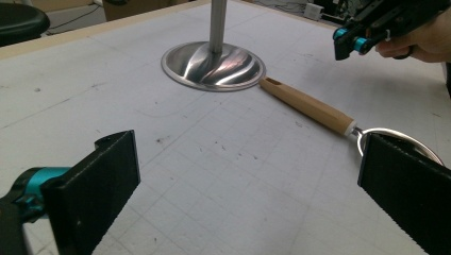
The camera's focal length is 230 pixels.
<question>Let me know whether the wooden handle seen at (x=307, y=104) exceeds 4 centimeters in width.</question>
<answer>No.</answer>
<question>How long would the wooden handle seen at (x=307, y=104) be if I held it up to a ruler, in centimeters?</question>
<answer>Approximately 12.1 centimeters.</answer>
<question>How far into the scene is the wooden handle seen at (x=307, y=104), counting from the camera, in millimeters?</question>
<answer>Approximately 258 millimeters.</answer>
